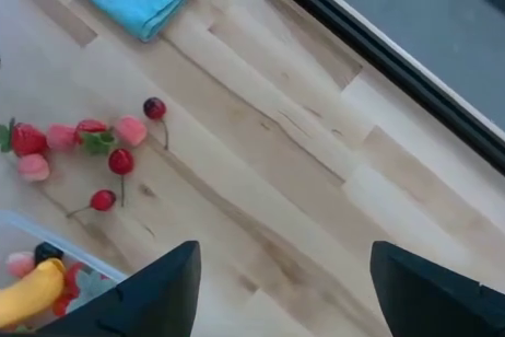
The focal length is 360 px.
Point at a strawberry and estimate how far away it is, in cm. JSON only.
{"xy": [19, 137], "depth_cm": 35.1}
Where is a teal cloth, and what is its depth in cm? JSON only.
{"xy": [150, 21], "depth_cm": 39.0}
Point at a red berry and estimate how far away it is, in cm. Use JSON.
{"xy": [155, 107], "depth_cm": 37.2}
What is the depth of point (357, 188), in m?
0.388
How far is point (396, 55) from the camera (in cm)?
40.0
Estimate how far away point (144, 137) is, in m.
0.383
